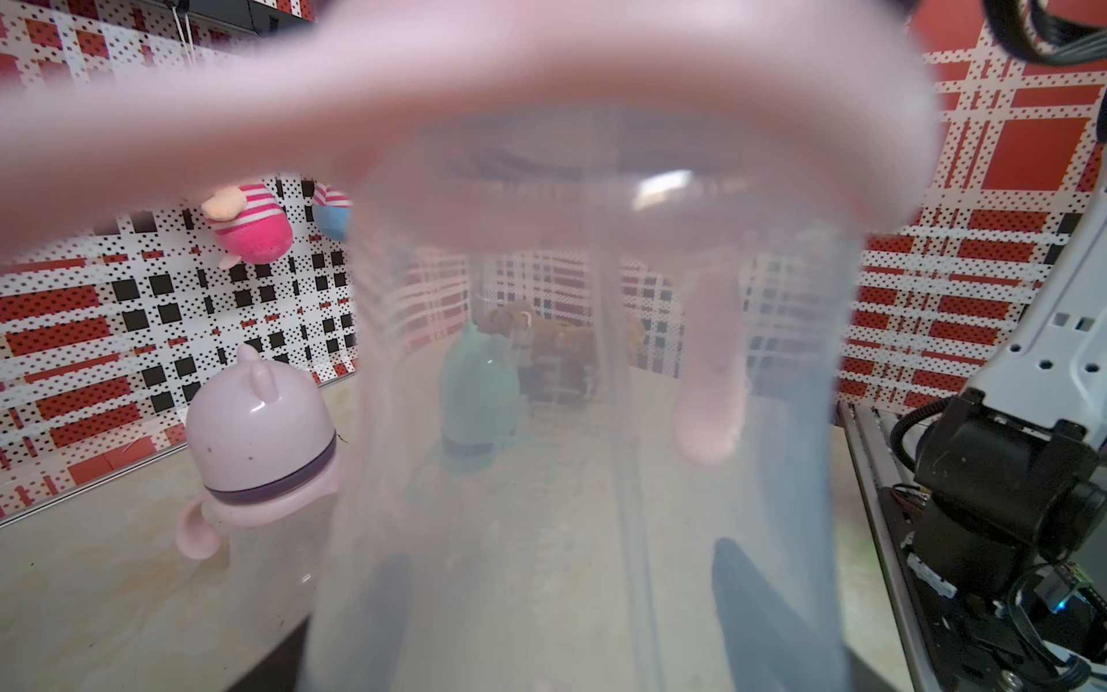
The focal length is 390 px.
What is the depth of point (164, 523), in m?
0.36
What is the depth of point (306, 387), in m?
0.23
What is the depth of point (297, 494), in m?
0.23
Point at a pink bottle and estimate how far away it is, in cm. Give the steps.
Location: (259, 428)
Edges: (205, 384), (275, 520)
Size in the image = sqrt((275 - 205)**2 + (520 - 384)**2) = 153 px
Real size ~ 8.0 cm
Distance = focal length * real size / size in the image = 390 * 8.0 / 153 = 20.4 cm
